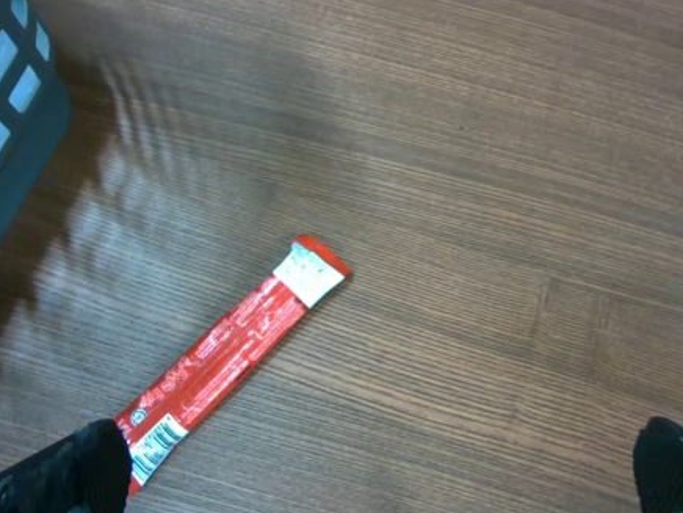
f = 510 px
| fingertips → the red-and-white packet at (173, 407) (inches) | 7 |
